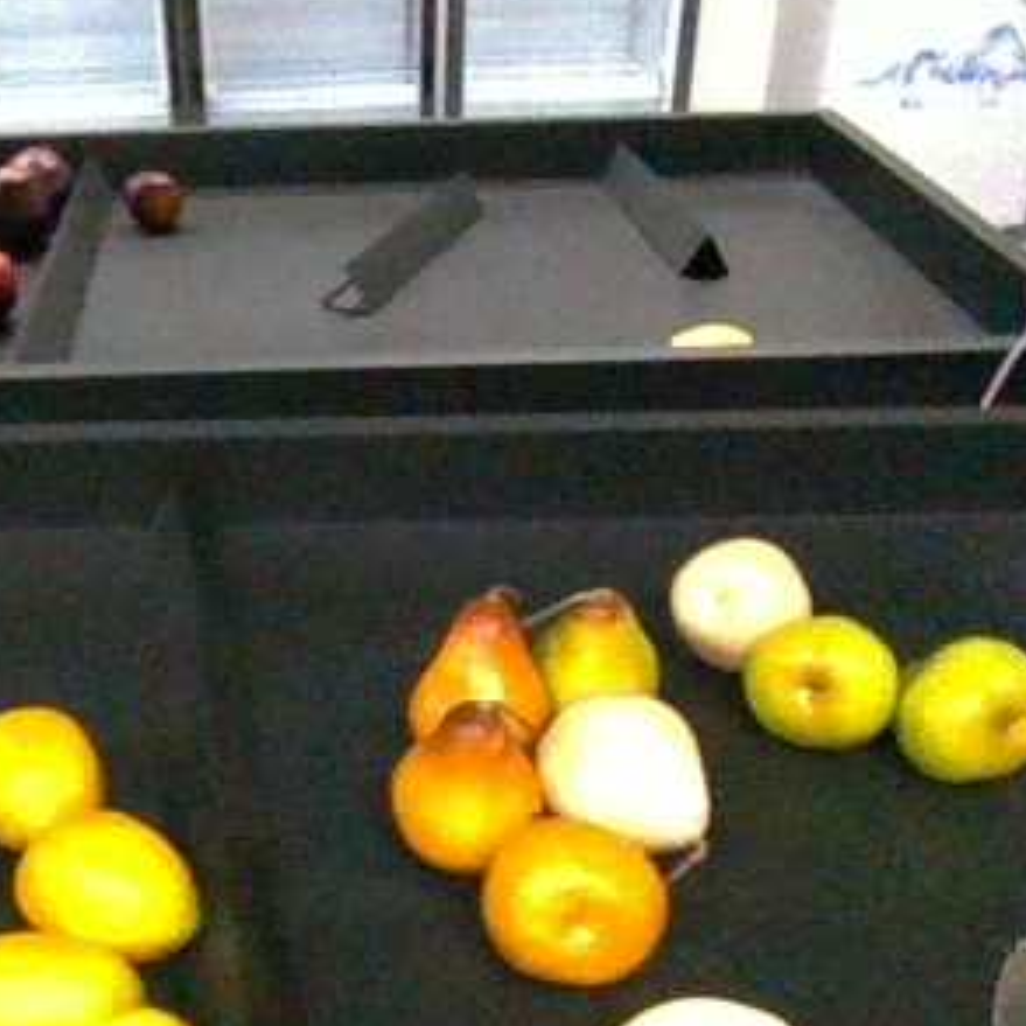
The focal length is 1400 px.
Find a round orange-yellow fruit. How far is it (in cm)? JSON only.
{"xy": [569, 891], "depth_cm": 61.8}
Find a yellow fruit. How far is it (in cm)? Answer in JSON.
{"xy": [22, 996], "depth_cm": 58.4}
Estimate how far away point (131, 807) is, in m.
0.741
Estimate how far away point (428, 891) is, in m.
0.686
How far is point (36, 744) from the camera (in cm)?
70.5
